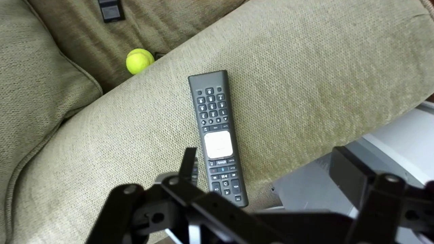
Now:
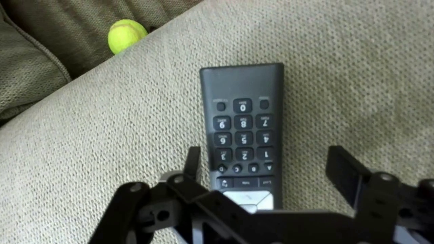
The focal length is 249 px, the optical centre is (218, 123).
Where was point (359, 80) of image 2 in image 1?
[268, 79]
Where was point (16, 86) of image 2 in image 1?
[73, 96]
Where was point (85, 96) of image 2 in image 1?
[125, 98]
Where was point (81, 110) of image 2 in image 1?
[124, 105]
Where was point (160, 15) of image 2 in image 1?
[161, 44]
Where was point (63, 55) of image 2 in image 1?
[94, 75]
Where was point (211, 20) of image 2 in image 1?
[195, 52]
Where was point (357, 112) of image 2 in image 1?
[268, 95]
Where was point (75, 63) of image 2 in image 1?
[102, 80]
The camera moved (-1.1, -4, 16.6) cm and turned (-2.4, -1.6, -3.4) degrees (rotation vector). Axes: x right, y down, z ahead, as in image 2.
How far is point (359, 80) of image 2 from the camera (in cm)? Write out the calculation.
In image 1: (268, 79)
Lens distortion: small
Without the rotation = (268, 79) rotated by (2.4, 1.6, 3.4) degrees = (279, 71)
Shift in x = 279 - 359 = -80 px
Pixels from centre = 279 - 218 = 61 px
Depth = (focal length · move right - pixels from centre · move ahead) / shift = (249 · (-1.1) - 61 · 16.6) / (-80) = (-273.9 - 1012.6) / (-80) = -1286.5 / (-80) = 16.1 cm
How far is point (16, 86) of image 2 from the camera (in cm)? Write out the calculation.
In image 1: (73, 96)
Lens distortion: small
Without the rotation = (73, 96) rotated by (2.4, 1.6, 3.4) degrees = (83, 78)
Shift in x = 83 - 16 = 67 px
Pixels from centre = 83 - 218 = -135 px
Depth = (focal length · move right - pixels from centre · move ahead) / shift = (249 · (-1.1) - (-135) · 16.6) / 67 = (-273.9 - (-2241)) / 67 = 1967.1 / 67 = 29.4 cm
